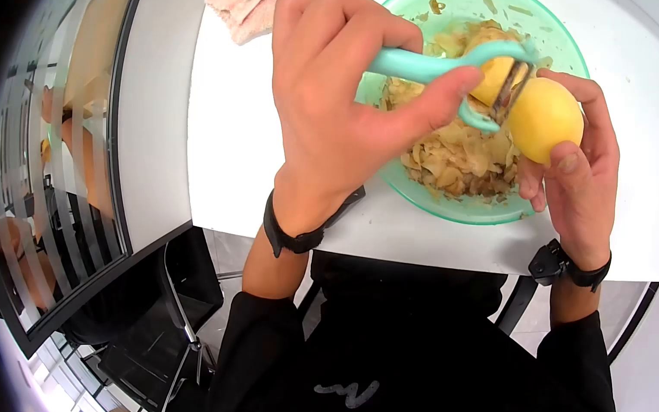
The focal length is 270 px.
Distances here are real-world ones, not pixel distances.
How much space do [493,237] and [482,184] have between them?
99 millimetres

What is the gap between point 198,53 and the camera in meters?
0.296

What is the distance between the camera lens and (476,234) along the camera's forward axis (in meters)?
0.279

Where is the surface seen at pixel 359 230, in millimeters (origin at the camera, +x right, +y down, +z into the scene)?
(36, 30, 317)

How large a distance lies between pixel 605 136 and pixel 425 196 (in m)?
0.159

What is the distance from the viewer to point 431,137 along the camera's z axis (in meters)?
0.229

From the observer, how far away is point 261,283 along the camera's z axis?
305 mm

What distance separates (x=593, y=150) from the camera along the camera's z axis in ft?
0.369

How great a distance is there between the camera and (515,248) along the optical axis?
272mm

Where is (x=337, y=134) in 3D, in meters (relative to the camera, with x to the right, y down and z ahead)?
(0.003, -0.037, 0.134)

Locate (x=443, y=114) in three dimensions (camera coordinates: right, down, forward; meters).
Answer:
(0.053, -0.045, 0.114)

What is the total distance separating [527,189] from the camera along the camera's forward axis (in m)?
0.135

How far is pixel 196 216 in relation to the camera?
376mm

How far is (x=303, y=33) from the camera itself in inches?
4.35
